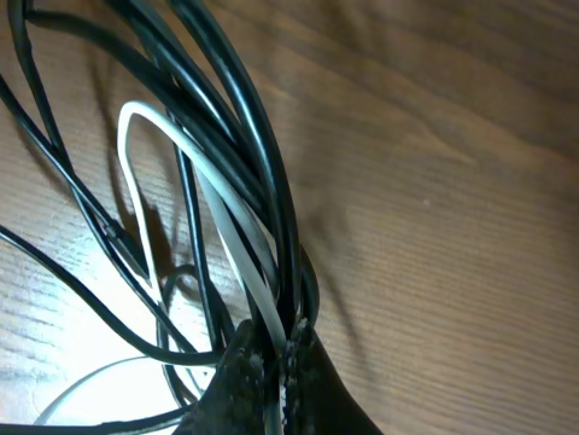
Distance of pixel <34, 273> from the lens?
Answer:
202 mm.
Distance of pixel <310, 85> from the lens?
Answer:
201 mm.
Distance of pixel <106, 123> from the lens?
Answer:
194 mm.
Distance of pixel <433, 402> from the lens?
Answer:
231 mm.
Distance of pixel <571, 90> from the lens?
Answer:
212 mm.
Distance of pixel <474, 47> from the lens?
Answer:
205 mm.
